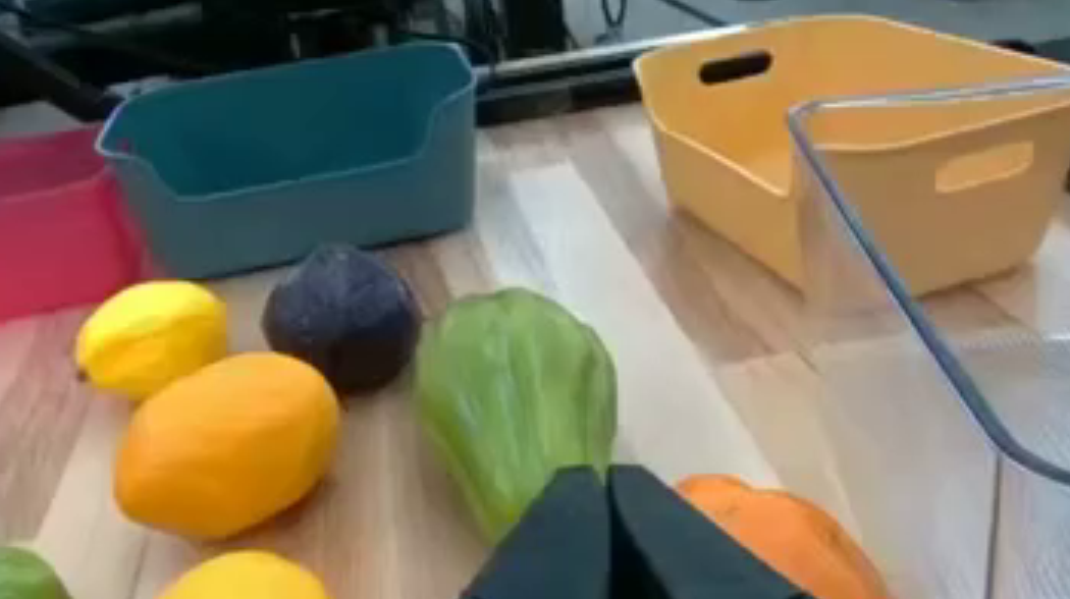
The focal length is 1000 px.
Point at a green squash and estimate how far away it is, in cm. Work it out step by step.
Location: (512, 365)
Edges: (436, 444), (604, 349)
Size in the image = sqrt((604 - 436)**2 + (444 - 349)**2) = 193 px
Real size ~ 6.5 cm
Distance = focal length * real size / size in the image = 1000 * 6.5 / 193 = 33.7 cm
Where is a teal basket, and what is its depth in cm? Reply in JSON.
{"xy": [227, 154], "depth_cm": 63.0}
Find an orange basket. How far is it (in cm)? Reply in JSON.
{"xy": [946, 166], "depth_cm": 38.8}
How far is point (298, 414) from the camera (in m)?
0.335
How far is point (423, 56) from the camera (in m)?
0.619
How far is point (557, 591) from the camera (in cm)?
7.5
